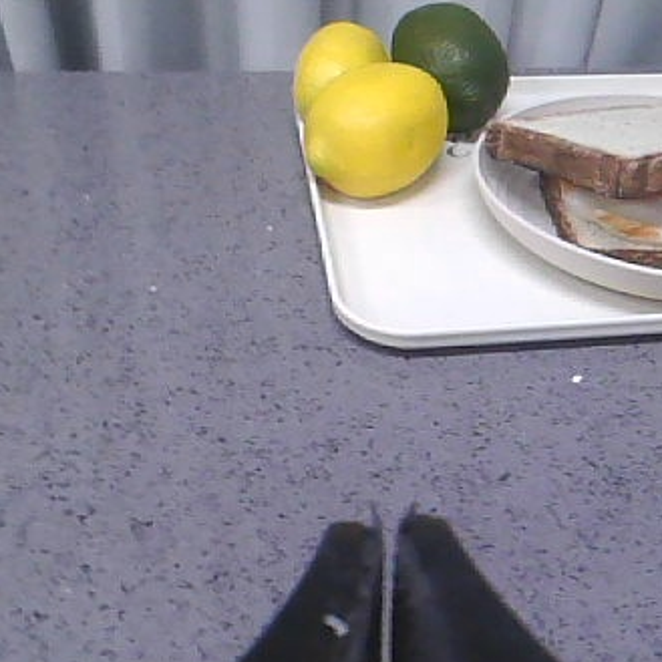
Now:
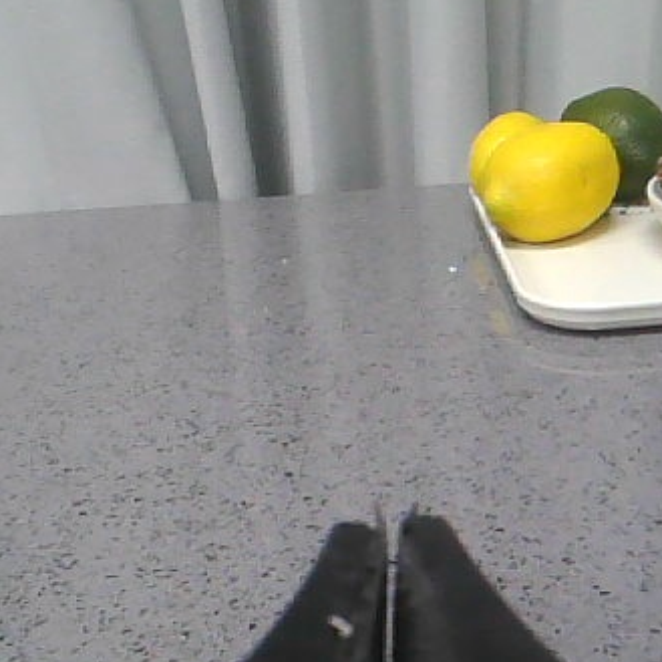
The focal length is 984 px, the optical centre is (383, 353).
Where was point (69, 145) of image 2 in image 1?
out of view
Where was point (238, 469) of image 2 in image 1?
[31, 556]
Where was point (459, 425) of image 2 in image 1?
[264, 495]
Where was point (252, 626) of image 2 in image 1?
out of view
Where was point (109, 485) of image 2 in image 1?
out of view
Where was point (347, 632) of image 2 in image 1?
on the gripper
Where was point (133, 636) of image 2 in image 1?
out of view
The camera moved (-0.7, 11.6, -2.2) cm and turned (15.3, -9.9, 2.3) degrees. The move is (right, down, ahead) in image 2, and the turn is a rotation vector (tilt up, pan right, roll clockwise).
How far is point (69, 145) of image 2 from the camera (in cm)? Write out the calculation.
Same point in image 1: out of view, so can't triangulate
Depth by eye ≈ 69.2 cm
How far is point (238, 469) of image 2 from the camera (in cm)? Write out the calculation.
Same point in image 1: (31, 556)
Lens distortion: small
With the camera's turn undone = (31, 556) rotated by (-15.3, 9.9, -2.3) degrees = (204, 848)
Shift in y = 848 - 469 = 379 px
Pixels from centre = 848 - 353 = 495 px
Depth = (focal length × move down - pixels from centre × move ahead) / shift = (984 × 11.6 - 495 × (-2.2)) / 379 = (11414.4 - (-1089)) / 379 = 12503.4 / 379 = 33.0 cm
